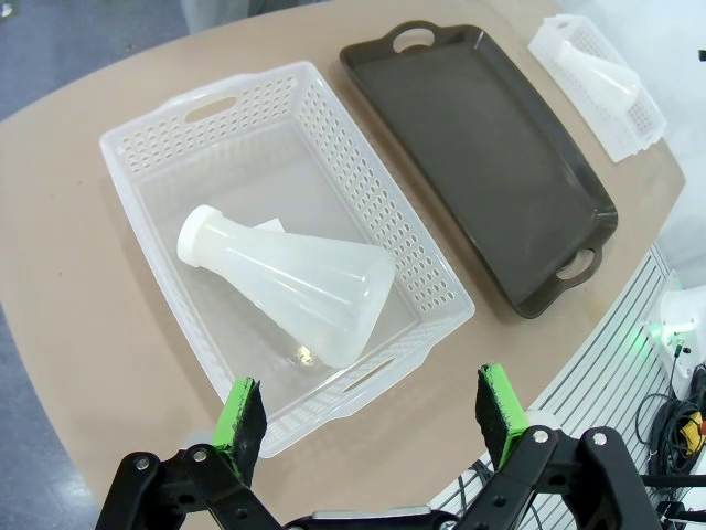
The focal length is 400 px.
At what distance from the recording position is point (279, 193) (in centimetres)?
38.8

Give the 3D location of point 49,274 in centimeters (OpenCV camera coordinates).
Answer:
(-28.6, 0.4, 30.0)

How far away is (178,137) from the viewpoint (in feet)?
1.104

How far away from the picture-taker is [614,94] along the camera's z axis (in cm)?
56.6

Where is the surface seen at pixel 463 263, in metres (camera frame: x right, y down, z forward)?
(0.124, -0.007, 0.432)

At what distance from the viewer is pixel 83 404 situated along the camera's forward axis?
0.282 m

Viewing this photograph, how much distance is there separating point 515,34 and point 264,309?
26.48 inches

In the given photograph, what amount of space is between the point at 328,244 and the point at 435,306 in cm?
12.4

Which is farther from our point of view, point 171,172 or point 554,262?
point 554,262

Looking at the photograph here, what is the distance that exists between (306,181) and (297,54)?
185 mm

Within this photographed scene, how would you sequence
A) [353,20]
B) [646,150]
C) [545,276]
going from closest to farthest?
[545,276] → [353,20] → [646,150]

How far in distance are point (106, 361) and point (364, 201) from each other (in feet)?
0.932

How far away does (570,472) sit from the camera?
0.084m

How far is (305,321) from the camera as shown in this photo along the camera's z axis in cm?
28.9

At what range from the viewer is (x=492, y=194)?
1.532 feet

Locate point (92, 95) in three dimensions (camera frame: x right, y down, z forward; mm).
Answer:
(-296, -198, 355)

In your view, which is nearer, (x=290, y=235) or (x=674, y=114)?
(x=290, y=235)

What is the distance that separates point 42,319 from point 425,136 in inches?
18.19

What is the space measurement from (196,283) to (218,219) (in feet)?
0.228

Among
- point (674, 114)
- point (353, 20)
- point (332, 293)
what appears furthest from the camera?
point (674, 114)

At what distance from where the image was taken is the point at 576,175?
52.9 cm

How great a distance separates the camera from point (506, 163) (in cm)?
49.1

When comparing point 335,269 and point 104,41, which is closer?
point 335,269
